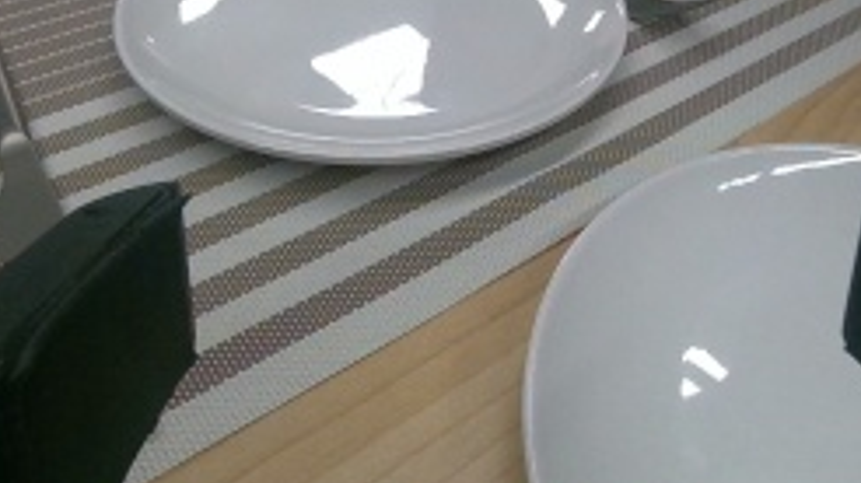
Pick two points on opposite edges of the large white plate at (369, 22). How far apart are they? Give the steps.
Physical size ~ 19.3 cm
Edge pixels: (117, 26), (624, 26)
Size in pixels = 624 - 117 = 507 px
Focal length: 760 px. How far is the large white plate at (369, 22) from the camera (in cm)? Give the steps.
Depth = focal length * physical size / size in pixels = 760 * 19.3 / 507 = 28.9 cm
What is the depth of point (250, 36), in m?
0.30
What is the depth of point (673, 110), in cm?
28.7
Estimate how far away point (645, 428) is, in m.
0.18
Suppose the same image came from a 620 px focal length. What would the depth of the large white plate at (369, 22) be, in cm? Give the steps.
Depth = focal length * physical size / size in pixels = 620 * 19.3 / 507 = 23.6 cm
